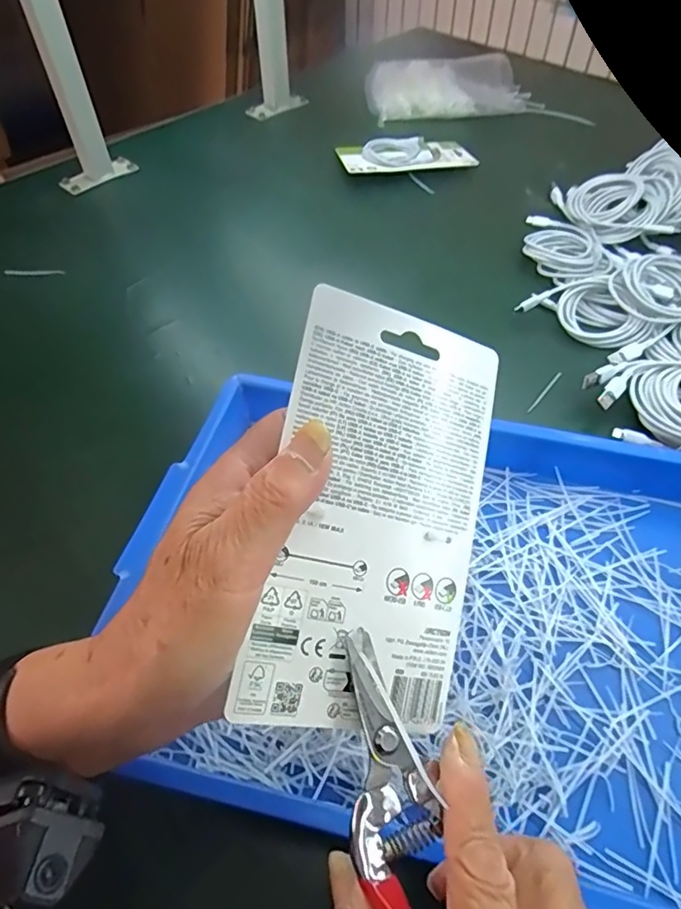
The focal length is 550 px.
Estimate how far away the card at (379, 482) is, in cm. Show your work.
Edges: (413, 316), (326, 728)
Physical size ≈ 18.2 cm
Size in the image = √((413 - 326)² + (728 - 316)²) = 421 px
Distance = focal length · physical size / size in the image = 550 · 18.2 / 421 = 23.8 cm
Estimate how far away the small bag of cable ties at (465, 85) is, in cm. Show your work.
Edges: (378, 121), (593, 122)
Physical size ≈ 31.5 cm
Size in the image = √((593 - 378)² + (122 - 121)²) = 215 px
Distance = focal length · physical size / size in the image = 550 · 31.5 / 215 = 80.6 cm
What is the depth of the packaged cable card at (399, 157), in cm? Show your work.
Edges: (339, 160), (470, 153)
Physical size ≈ 17.8 cm
Size in the image = √((470 - 339)² + (160 - 153)²) = 131 px
Distance = focal length · physical size / size in the image = 550 · 17.8 / 131 = 74.7 cm
